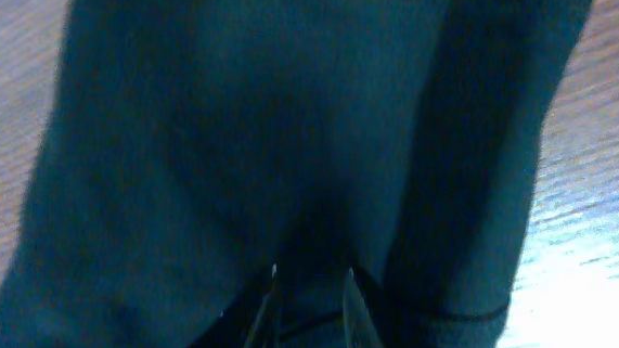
> Relative to the gripper, how far over to the left or right is the black cloth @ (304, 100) (centimetres)? Tell me briefly.
Maybe 0.2 cm to the left.
> What's the vertical misalignment between the gripper heading and the black cloth, seen in the wrist cam (centimetres)? Tell me briefly.
A correction of 4.5 cm up.
> What advance is still needed to bring the fingertips level with the black cloth (centimetres)? Answer in a sentence.
That'd be 2.0 cm.
